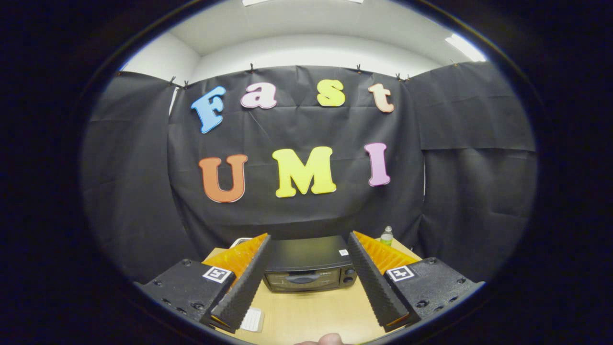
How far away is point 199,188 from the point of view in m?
0.790

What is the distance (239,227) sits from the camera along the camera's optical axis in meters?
0.810

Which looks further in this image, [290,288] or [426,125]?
[426,125]

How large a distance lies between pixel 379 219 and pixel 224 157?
1072mm

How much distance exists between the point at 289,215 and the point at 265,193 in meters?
0.193

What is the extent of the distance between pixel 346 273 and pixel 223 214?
74.8 centimetres

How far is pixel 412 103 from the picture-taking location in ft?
3.231

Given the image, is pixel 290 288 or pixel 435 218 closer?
pixel 290 288

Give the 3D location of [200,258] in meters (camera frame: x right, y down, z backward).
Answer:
(-0.764, 0.631, -0.748)

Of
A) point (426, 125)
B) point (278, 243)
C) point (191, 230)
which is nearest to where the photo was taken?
point (278, 243)

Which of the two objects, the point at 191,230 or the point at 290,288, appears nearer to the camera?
the point at 290,288

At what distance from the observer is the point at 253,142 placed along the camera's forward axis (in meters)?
0.852

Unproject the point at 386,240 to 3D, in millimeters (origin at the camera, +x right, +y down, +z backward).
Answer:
(345, 320, -601)

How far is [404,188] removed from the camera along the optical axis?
0.979 metres

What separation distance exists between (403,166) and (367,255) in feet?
3.598

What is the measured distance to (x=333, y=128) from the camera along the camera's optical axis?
932 millimetres

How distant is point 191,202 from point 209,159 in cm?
33.5

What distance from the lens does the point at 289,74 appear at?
886 millimetres

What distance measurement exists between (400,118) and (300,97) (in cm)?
76.6

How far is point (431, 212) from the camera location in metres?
0.907

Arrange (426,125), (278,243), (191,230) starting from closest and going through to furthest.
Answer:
(278,243) → (191,230) → (426,125)

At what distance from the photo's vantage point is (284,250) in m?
0.524

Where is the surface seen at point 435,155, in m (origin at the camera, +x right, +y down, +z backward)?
(0.902, -0.189, -0.863)
